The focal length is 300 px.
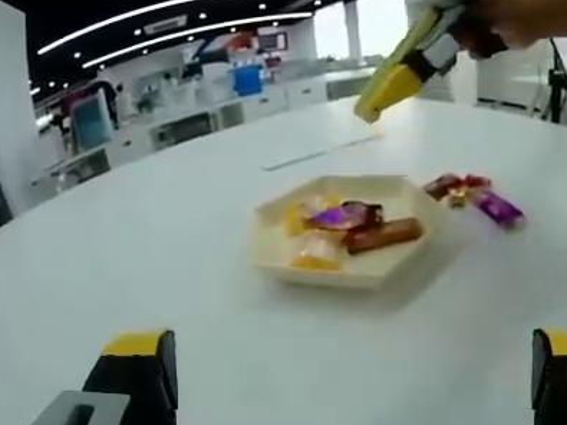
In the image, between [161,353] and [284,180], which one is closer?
[161,353]

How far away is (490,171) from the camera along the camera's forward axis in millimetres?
405

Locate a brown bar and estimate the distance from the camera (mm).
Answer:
(383, 234), 299 mm

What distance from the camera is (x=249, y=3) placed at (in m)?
5.505

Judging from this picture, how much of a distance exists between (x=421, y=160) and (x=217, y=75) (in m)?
2.324

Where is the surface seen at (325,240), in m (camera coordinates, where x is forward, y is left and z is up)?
(0.296, -0.041, -0.028)

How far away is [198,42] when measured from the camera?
19.850ft

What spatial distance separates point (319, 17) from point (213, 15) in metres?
2.382

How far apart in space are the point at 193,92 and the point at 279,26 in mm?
4972

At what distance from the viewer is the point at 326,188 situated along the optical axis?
419mm

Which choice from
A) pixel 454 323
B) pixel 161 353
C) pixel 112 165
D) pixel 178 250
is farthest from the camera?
pixel 112 165

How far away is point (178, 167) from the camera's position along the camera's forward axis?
0.787 m

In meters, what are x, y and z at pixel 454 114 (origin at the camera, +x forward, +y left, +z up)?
(0.781, -0.508, 0.304)

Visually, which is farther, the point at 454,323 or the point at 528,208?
the point at 528,208

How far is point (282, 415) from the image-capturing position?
0.172m

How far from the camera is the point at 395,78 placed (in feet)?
0.800

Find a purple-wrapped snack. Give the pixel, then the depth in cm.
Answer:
[339, 214], 32.6 cm

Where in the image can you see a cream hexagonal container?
(352, 273)

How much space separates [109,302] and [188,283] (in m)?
0.116

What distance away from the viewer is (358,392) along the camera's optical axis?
175 mm
